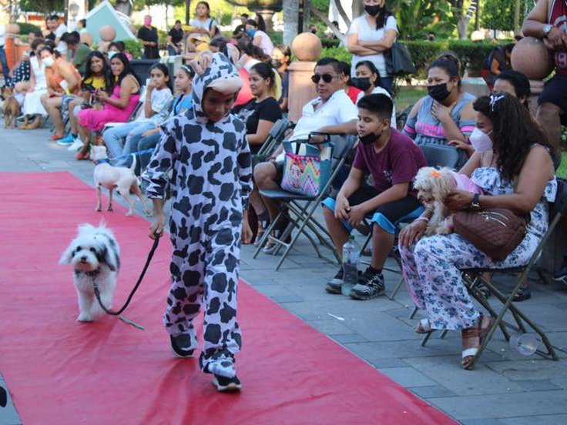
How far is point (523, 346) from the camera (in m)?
5.570
